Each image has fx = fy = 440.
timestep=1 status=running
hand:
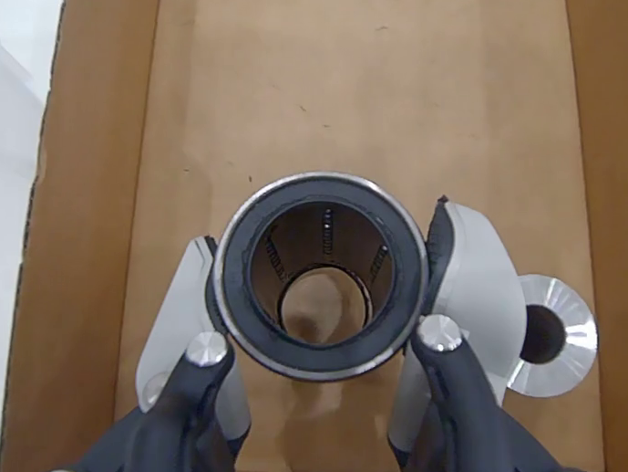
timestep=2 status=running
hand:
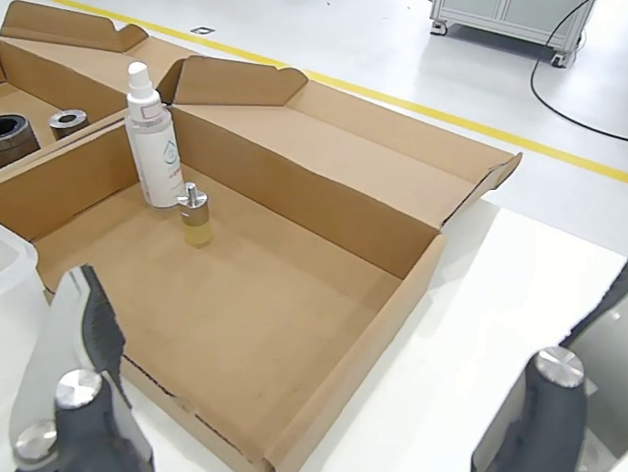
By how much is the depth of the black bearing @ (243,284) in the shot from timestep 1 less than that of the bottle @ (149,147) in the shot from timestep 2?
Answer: 294 millimeters
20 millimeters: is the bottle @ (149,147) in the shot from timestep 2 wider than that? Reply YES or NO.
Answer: YES
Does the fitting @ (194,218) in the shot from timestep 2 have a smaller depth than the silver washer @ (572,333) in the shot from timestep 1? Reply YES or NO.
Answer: NO
